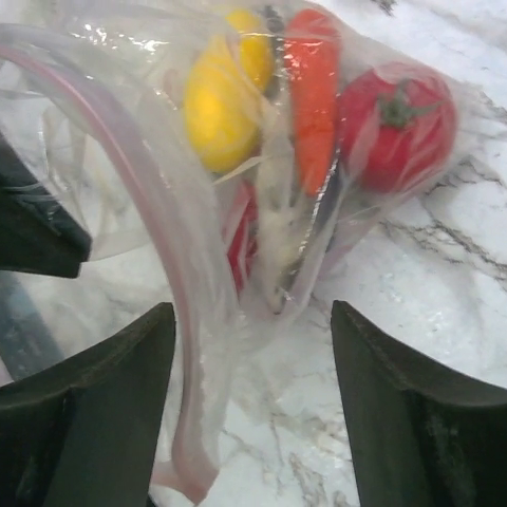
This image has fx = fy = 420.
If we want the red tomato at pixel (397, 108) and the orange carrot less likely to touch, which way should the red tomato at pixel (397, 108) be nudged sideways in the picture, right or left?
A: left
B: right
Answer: B
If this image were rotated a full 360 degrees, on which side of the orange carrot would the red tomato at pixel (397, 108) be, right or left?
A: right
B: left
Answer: A
